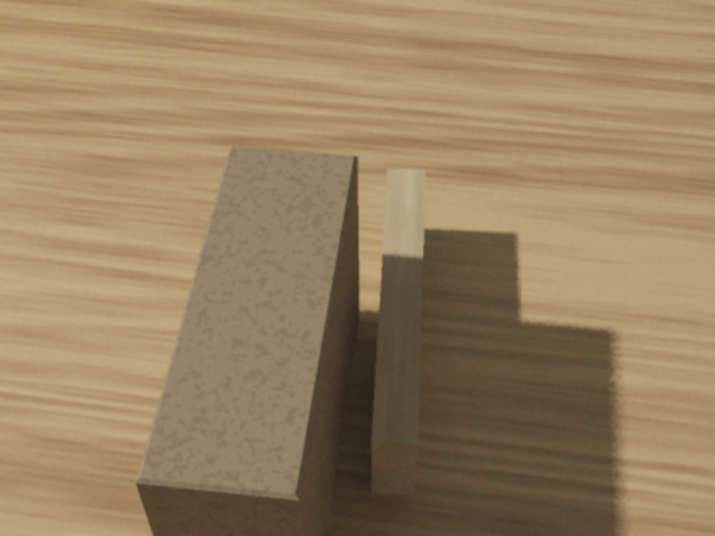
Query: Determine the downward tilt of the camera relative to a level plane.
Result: About 50 deg.
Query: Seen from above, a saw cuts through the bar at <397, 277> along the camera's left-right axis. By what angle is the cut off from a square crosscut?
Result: About 4 deg.
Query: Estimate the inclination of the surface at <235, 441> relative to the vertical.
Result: About 90 deg.
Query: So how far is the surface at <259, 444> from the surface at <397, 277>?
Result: About 3.3 inches.
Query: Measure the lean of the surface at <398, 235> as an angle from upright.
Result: About 90 deg.
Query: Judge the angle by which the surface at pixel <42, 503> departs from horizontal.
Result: About 0 deg.
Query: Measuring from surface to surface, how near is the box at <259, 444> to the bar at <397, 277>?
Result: About 0.2 inches.
